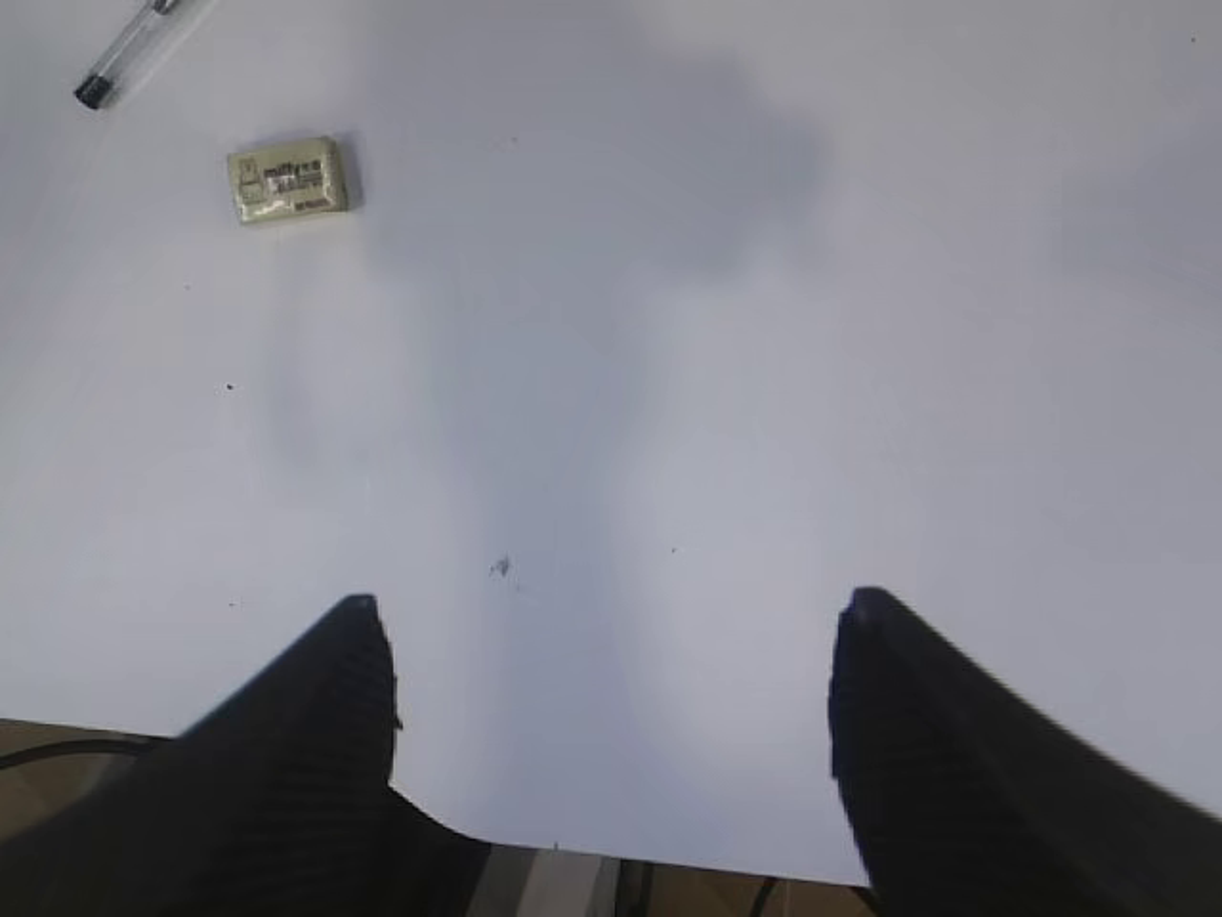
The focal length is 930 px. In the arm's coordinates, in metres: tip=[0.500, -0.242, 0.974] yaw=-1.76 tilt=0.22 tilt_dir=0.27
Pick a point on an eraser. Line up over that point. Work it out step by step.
Eraser: at (289, 176)
Where the gripper would land: (651, 374)
Offset right in the picture ≈ -0.111 m
Offset up in the picture ≈ 0.060 m
Picture right, in the arm's axes = (cos(yaw), sin(yaw)) = (cos(-1.76), sin(-1.76)) = (-0.188, -0.982)
Picture up, in the arm's axes = (-sin(yaw), cos(yaw)) = (0.982, -0.188)
Move = offset right * picture right + offset up * picture up = -0.111 * (-0.188, -0.982) + 0.060 * (0.982, -0.188) = (0.080, 0.098) m
New position = tip + move = (0.500, -0.242) + (0.080, 0.098) = (0.580, -0.144) m
Distance to move = sqrt(0.080^2 + 0.098^2) = 0.127 m
Lined up already (within 0.02 m)? 0.127 >= 0.02, so no
